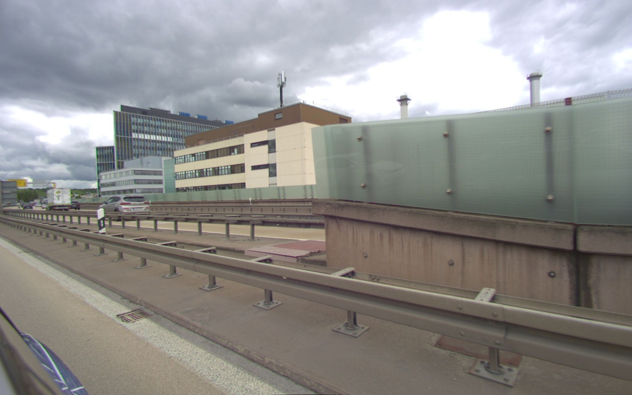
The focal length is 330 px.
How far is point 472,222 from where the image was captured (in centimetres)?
328

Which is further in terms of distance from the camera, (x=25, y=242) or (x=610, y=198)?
(x=25, y=242)

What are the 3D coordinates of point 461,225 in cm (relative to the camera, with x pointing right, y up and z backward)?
(153, -29, -334)

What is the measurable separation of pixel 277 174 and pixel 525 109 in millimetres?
53515

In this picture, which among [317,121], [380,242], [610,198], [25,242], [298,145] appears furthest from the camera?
[298,145]

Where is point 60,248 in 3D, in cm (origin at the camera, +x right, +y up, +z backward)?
(-706, -143, -926)

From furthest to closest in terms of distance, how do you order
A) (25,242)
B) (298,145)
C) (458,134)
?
(298,145) > (25,242) > (458,134)

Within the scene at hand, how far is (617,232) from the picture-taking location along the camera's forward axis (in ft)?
8.43

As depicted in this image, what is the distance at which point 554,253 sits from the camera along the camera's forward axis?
295cm

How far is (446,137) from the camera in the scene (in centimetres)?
355

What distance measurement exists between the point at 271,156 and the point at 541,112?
55.1m

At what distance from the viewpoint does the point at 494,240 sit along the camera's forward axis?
328cm

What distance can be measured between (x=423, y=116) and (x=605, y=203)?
181cm

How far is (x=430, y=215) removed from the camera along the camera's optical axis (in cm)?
353

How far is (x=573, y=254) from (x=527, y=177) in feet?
2.50

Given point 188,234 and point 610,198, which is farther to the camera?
point 188,234

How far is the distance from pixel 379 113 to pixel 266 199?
81.4ft

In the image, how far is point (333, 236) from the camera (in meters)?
9.01

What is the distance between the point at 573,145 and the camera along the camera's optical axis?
2838 mm

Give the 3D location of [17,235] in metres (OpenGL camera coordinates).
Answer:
(-11.76, -1.54, -13.17)

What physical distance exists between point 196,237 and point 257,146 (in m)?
52.1

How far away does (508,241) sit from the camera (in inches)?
126
